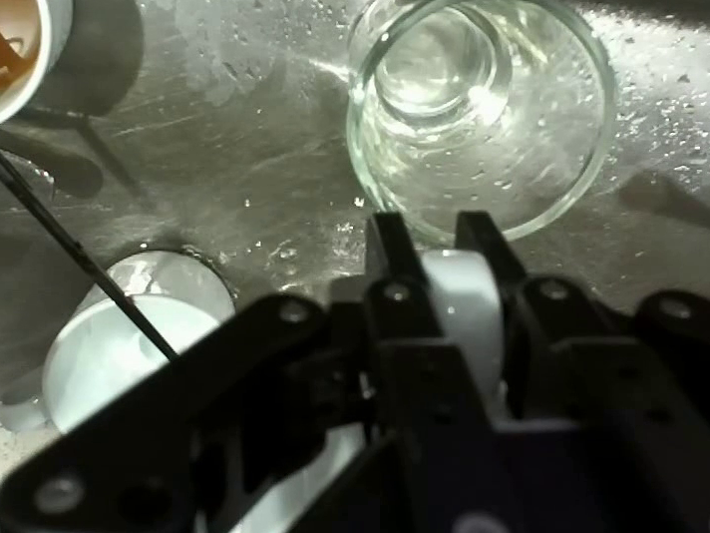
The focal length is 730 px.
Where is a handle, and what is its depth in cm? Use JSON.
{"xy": [18, 404], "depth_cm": 32.4}
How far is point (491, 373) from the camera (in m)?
0.14
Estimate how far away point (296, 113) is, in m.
0.35
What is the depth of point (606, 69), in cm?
23.0
